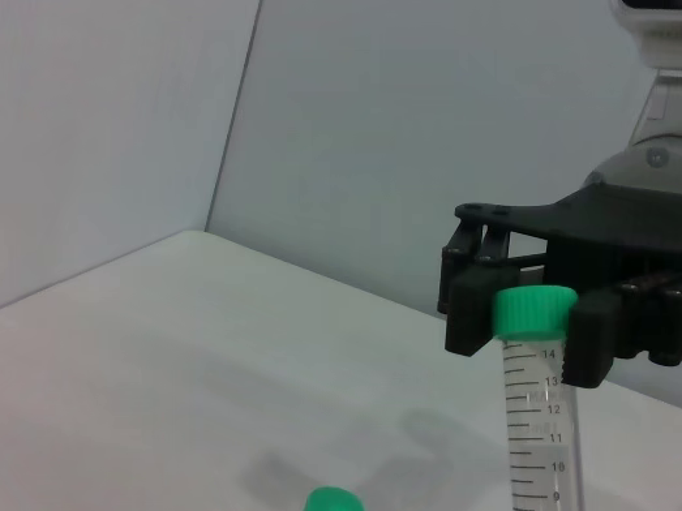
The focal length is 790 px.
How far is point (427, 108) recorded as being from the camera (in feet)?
2.59

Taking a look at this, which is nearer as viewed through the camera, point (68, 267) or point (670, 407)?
point (68, 267)

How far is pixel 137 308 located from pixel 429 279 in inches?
12.56

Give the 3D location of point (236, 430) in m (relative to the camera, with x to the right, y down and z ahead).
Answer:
(-0.068, 0.114, 0.518)

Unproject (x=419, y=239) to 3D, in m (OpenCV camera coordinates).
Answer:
(0.082, -0.017, 0.826)

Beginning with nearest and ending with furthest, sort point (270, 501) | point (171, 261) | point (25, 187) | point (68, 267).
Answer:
point (270, 501)
point (25, 187)
point (68, 267)
point (171, 261)

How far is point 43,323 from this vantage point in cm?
57.6

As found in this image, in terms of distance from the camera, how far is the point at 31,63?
0.51 m

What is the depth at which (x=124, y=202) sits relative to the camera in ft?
2.27

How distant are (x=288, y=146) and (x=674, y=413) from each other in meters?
0.47

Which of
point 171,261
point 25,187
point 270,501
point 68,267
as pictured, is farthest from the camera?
point 171,261

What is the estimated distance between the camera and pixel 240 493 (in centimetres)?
45.9

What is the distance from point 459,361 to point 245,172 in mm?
310

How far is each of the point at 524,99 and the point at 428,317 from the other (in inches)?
9.42

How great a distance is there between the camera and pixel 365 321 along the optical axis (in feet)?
2.52

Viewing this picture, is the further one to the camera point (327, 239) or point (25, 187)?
point (327, 239)

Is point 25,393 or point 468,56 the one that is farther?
point 468,56

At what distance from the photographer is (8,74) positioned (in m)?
0.49

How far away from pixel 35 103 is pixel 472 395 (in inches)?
16.08

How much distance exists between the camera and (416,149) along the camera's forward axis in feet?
2.63

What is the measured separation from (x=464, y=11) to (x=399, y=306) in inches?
11.83

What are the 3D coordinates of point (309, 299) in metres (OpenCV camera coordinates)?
(-0.031, 0.043, 0.779)

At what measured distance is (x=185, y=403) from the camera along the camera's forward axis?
20.89 inches
